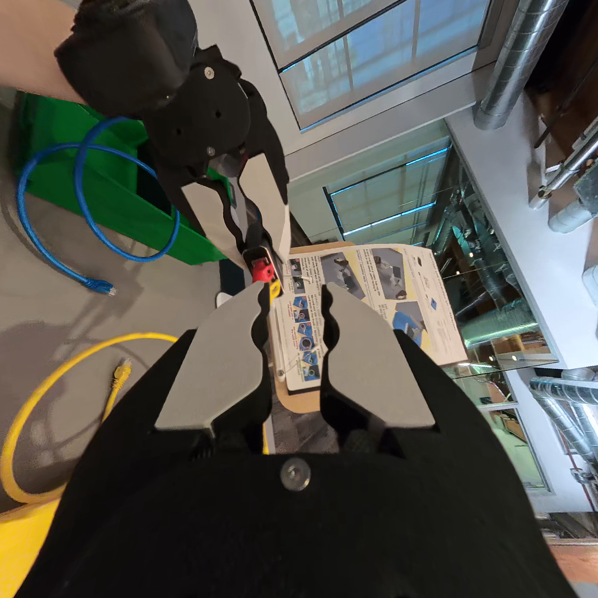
1. The board at (381, 274) to the green bin at (97, 187), how far? No need to be exact.
Approx. 50 centimeters
2. Of the green bin at (97, 187) and the switch at (258, 252), which is a longer way from the camera?
The green bin
3. Camera-to-board at (381, 274) range? No need to be exact.
Approx. 55 centimeters
4. Estimate the distance from the camera to the red plug at (262, 272). No need to be exact.
Approx. 19 centimeters
